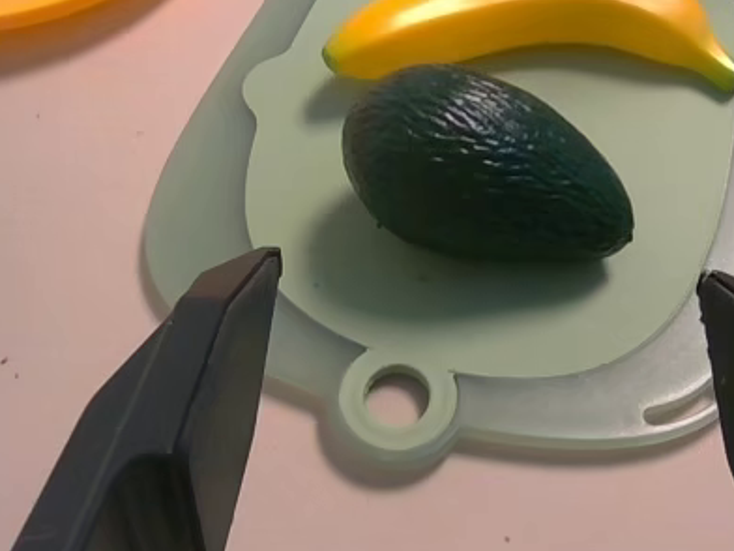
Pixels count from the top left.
what depth is the avocado @ (x=485, y=163) at
203 millimetres

Is the spot at (x=218, y=27) or the spot at (x=105, y=253) the nearer one?
the spot at (x=105, y=253)

Depth reading at the spot at (x=345, y=64)?
273 millimetres

distance camera the spot at (x=279, y=60)
304 millimetres

Depth check: is the spot at (x=551, y=315) in front of the spot at (x=480, y=29) from the camera's point of view? Yes or no?
yes

